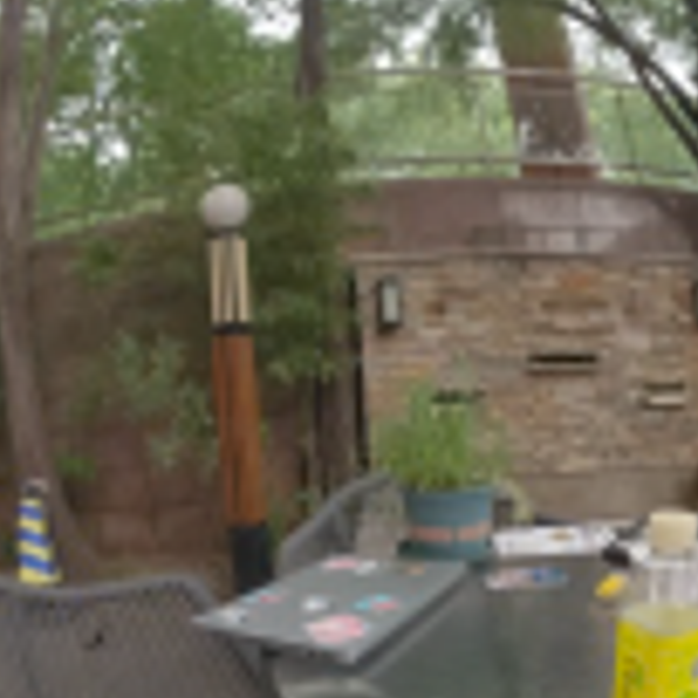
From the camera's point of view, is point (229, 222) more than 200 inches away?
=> no
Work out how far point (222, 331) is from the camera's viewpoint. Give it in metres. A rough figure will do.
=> Estimated at 2.73 metres.
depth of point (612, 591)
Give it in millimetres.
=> Point (612, 591) sits about 670 millimetres away.
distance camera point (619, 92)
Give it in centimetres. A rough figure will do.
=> That's 358 centimetres.
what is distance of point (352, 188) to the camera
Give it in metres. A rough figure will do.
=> Roughly 3.25 metres from the viewpoint.
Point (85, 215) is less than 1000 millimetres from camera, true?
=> no
